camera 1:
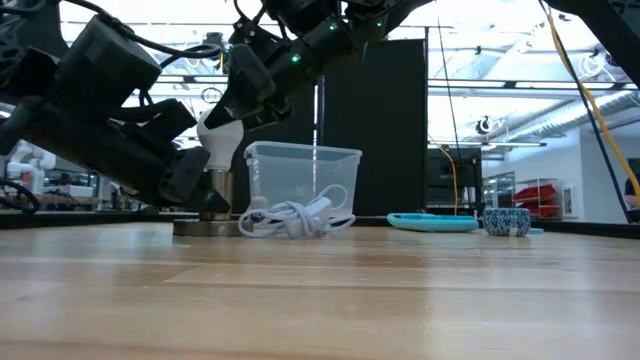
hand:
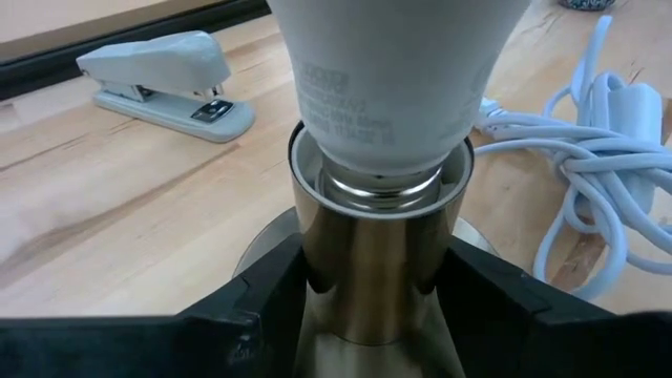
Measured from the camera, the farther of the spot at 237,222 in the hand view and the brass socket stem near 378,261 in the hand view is the spot at 237,222 in the hand view.
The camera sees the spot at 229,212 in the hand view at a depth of 6.3 inches.
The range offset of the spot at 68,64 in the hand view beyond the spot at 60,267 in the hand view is 4.7 inches.
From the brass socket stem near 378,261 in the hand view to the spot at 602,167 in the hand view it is 4.3 inches.
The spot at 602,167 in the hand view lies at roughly 5.1 inches from the camera.
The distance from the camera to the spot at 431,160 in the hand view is 2.5 inches.
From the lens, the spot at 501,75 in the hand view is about 10.0 inches away.
